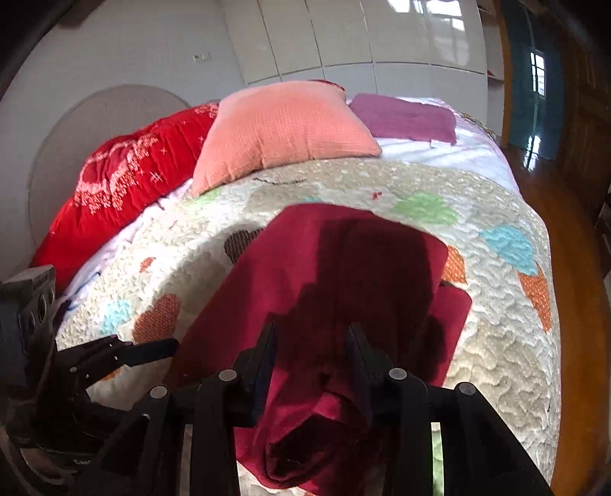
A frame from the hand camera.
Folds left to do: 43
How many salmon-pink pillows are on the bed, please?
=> Just one.
Work out how far the flat purple cloth at (405, 118) is from pixel (144, 227). Roughly is fine.
=> 0.75 metres
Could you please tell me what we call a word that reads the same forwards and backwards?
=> A word that reads the same forwards and backwards is called a palindrome.
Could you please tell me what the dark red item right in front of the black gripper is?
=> It is a piece of dark red cloth.
Would you say the flat purple cloth at (405, 118) sits under 0.78 metres away from the camera? Answer yes or no.
=> yes
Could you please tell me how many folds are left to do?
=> There are 43 folds left to do.
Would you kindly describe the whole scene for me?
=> A black gripper is in front of a bed covered with a pale quilt that has colourful patches, and a dark red fabric item lies in the middle. Other soft items in red, salmon pink and purple are towards the far end of the bed. A wooden floor can be seen on the right.
How far back from the lens is pixel (178, 217)? Roughly is fine.
=> 0.45 metres
